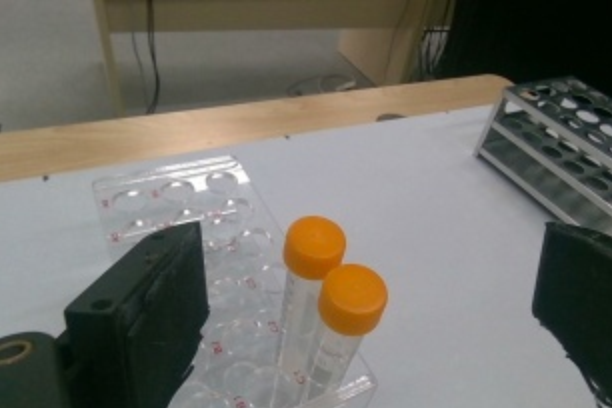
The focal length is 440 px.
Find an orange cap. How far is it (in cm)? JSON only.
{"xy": [353, 293], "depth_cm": 13.4}
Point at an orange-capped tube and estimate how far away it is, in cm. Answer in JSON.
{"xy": [315, 241], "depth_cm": 14.7}
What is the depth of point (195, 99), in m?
1.734
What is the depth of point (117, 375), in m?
0.065
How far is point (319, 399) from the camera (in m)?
0.161
